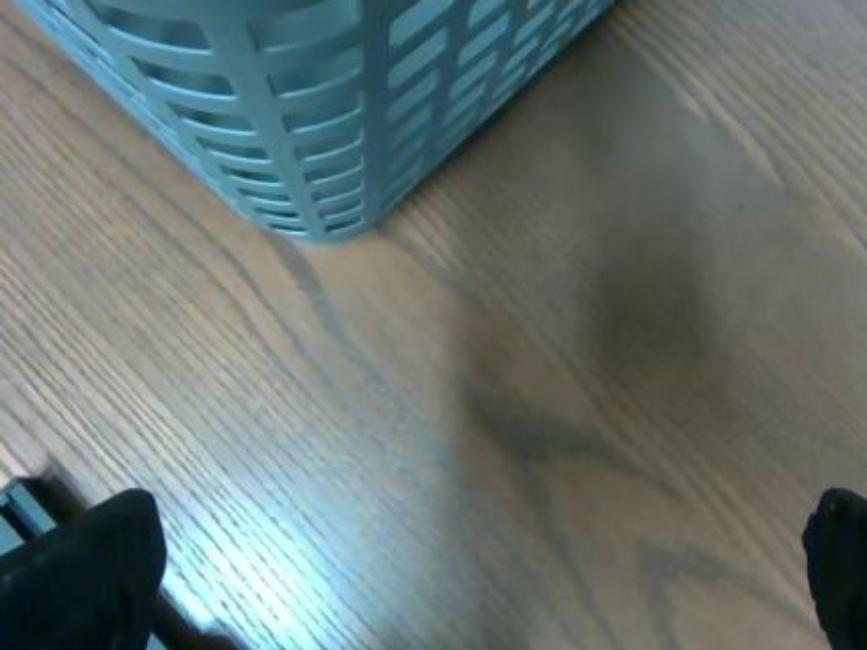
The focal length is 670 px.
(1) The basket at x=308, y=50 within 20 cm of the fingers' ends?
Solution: Yes.
